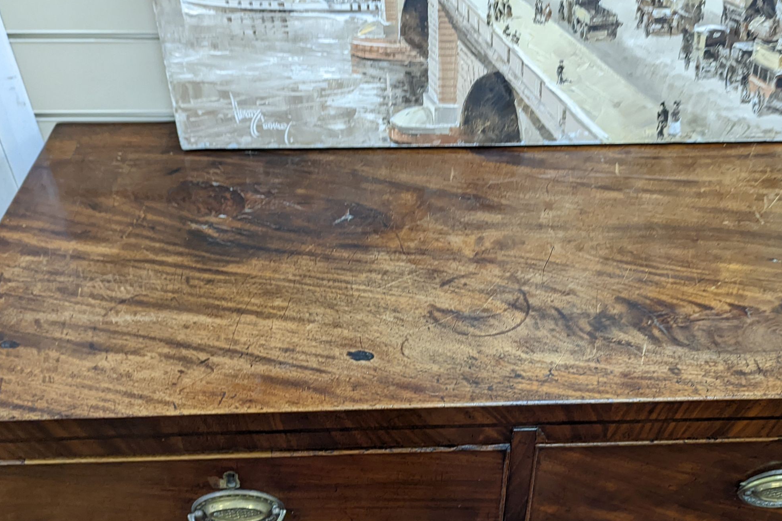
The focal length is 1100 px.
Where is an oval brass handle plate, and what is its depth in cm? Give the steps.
Position in the image: (236, 515)
Endpoints: (187, 516), (285, 514)
Size in the image = √((285 - 187)² + (516 - 514)²) = 98 px
Real size ≈ 9.0 cm
Distance = focal length · real size / size in the image = 1100 · 9.0 / 98 = 101.0 cm
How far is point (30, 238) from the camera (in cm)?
109.0
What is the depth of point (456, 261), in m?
1.08
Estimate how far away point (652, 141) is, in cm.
126.2
